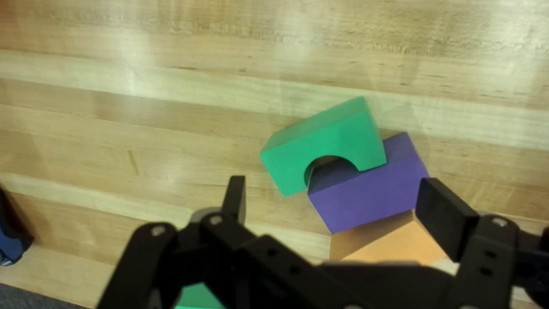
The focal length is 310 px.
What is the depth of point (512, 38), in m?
0.185
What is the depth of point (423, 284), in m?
0.087
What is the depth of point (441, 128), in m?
0.215
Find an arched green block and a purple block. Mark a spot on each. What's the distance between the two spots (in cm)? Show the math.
Arched green block: at (338, 133), depth ≈ 19.4 cm
Purple block: at (355, 198), depth ≈ 20.7 cm
Offset across the image ≈ 4.4 cm
Depth offset = 20.7 - 19.4 = 1.3 cm
Total distance = √(offset across the image² + depth offset²) = √(4.4² + 1.3²) = 4.6 cm
